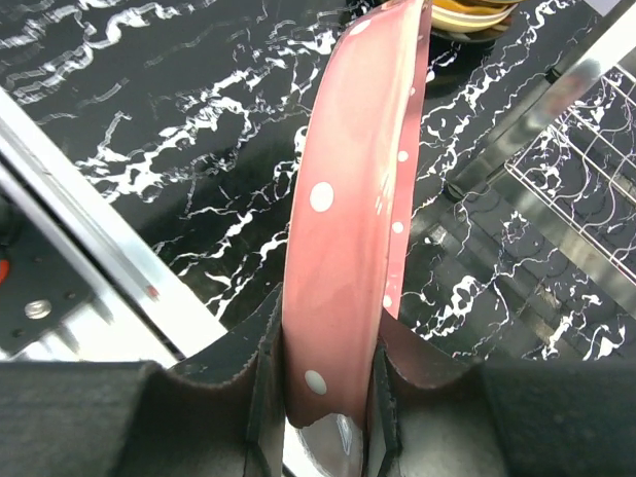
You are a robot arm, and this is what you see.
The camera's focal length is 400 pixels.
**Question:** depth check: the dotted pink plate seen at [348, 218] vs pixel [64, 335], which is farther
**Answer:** Pixel [64, 335] is more distant.

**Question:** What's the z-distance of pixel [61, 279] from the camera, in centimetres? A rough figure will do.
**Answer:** Its depth is about 31 centimetres.

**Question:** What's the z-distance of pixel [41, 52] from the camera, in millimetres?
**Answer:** It's 386 millimetres away.

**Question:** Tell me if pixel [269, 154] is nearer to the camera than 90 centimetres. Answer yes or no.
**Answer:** Yes

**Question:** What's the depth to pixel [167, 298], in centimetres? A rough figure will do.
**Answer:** That's 33 centimetres.

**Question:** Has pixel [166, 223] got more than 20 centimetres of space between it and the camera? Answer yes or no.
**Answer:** Yes

